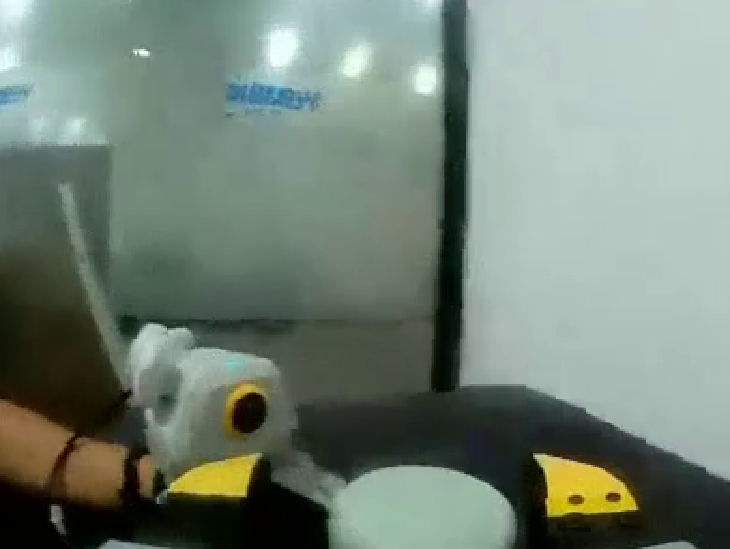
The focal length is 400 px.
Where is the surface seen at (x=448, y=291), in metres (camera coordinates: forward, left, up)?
(0.899, -0.192, -0.039)

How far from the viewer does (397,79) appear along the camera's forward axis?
0.787 meters

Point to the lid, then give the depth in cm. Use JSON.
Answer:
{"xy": [422, 527], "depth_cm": 7.7}

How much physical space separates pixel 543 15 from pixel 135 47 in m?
0.816

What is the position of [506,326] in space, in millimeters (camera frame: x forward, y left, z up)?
(839, -315, -118)

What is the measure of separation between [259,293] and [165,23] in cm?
61.9

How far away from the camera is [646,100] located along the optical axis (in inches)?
16.46

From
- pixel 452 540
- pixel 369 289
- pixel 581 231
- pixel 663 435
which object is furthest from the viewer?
pixel 369 289

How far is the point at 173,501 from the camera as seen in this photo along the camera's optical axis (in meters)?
0.072

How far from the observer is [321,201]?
78.8 centimetres

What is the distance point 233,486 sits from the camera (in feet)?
0.268

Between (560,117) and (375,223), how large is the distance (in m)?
0.430

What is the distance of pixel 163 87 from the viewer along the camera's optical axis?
2.160 ft

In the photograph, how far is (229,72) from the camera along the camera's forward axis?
690 millimetres

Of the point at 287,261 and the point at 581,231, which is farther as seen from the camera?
the point at 287,261

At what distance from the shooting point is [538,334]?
73.1 centimetres

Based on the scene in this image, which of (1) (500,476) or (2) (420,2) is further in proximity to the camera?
(2) (420,2)
